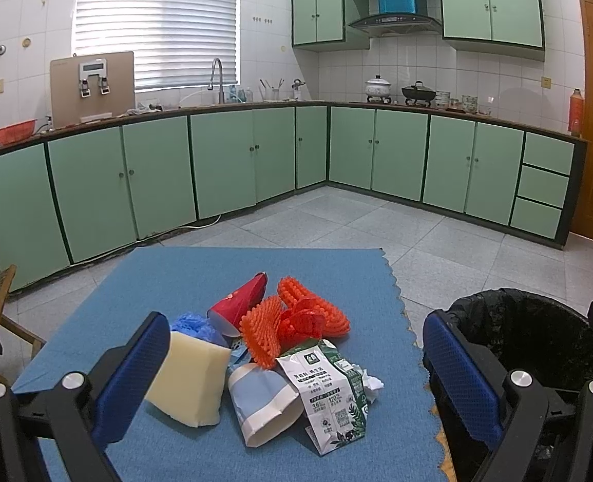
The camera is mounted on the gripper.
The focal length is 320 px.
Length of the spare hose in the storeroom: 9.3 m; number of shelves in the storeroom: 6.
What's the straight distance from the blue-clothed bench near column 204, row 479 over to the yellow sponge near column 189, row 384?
10.0 cm

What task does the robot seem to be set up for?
It seems to be clearing a pile of rubbish from the table into the lined bin.

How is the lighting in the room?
The room is evenly and fairly brightly lit, with daylight showing at the window blinds.

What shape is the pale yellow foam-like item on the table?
It is a thick, roughly rectangular block.

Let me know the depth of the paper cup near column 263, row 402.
27.6 cm

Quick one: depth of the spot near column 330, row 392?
27.7 cm

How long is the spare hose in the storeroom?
9.3 m

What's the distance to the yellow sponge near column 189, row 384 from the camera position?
27.7 cm

